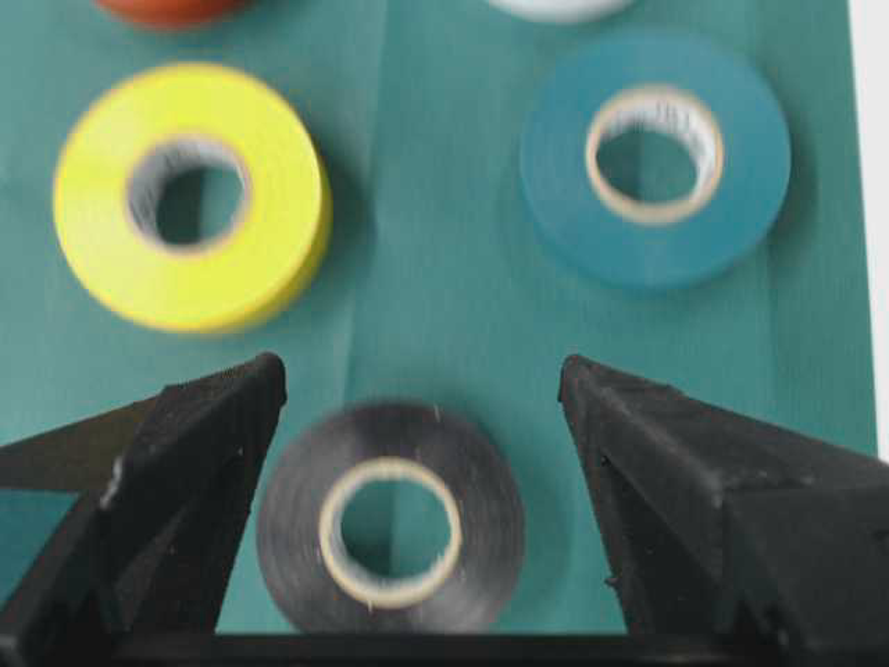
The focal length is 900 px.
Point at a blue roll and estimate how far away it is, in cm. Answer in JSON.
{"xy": [674, 84], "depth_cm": 24.6}
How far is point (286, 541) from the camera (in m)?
0.23
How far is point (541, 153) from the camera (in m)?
0.24
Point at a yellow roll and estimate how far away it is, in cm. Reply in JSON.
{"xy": [174, 118], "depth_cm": 24.9}
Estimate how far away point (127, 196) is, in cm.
24.7
